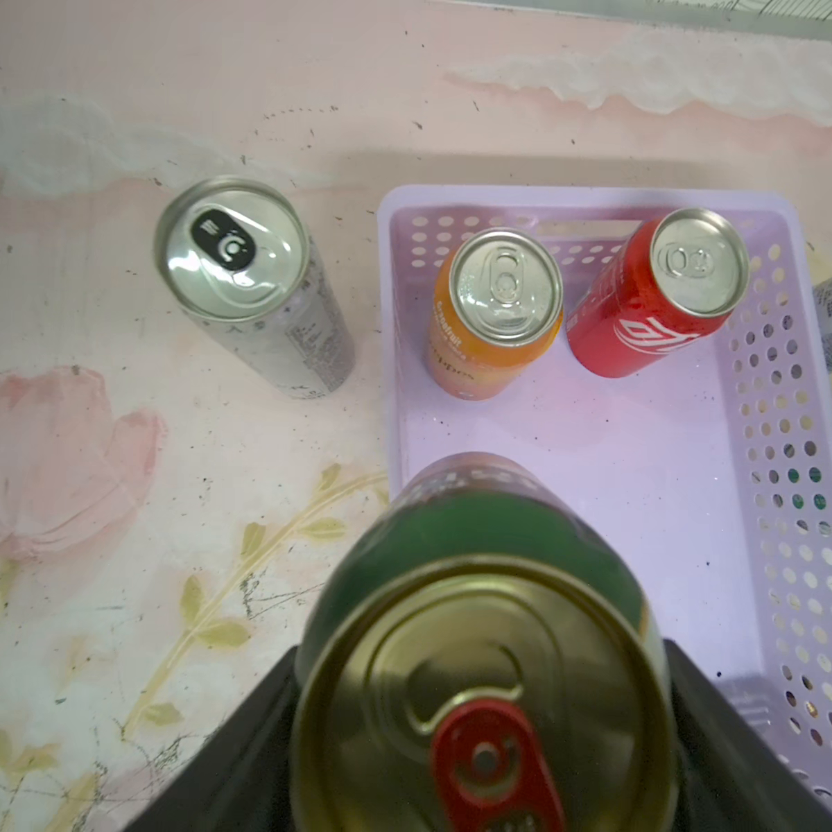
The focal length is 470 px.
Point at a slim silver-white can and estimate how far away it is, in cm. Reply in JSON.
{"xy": [236, 252], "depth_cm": 17.3}
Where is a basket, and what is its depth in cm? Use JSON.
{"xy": [693, 457], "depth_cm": 34.0}
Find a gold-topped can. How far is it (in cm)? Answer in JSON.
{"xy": [481, 613], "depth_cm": 6.8}
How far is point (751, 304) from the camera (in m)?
0.319
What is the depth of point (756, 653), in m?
0.323
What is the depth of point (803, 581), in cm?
28.8
